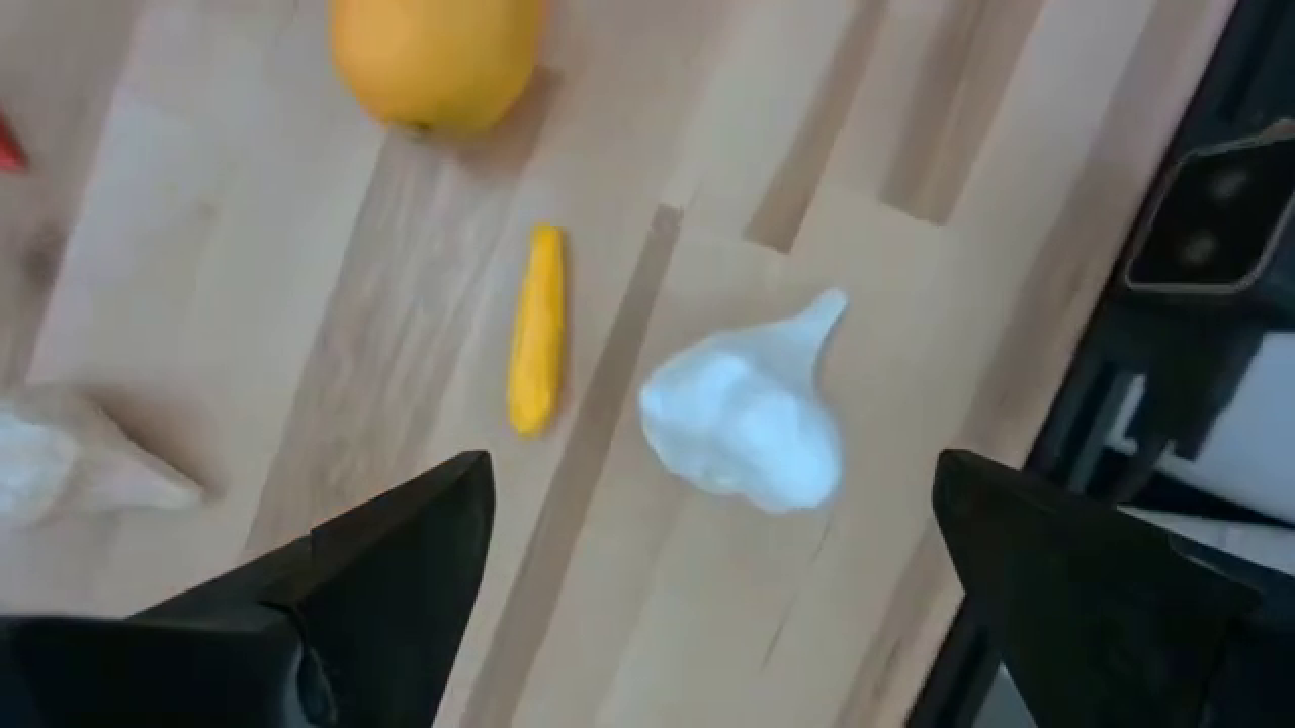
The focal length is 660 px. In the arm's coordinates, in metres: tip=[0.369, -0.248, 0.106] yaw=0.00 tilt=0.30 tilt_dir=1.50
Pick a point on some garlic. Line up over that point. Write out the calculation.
Garlic: at (747, 417)
Spot straight below the gripper: (689, 433)
Offset right in the picture: about 0.014 m
Offset up in the picture: about 0.005 m
Picture right, in the arm's axes = (cos(yaw), sin(yaw)) = (cos(0.00), sin(0.00)) = (1.000, 0.000)
Picture up, in the arm's axes = (-sin(yaw), cos(yaw)) = (0.000, 1.000)
Move = offset right * picture right + offset up * picture up = 0.014 * (1.000, 0.000) + 0.005 * (0.000, 1.000) = (0.014, 0.005) m
New position = tip + move = (0.369, -0.248) + (0.014, 0.005) = (0.383, -0.243) m
Distance to move = sqrt(0.014^2 + 0.005^2) = 0.015 m
Already lined up (within 0.02 m)? 0.015 < 0.02, so yes
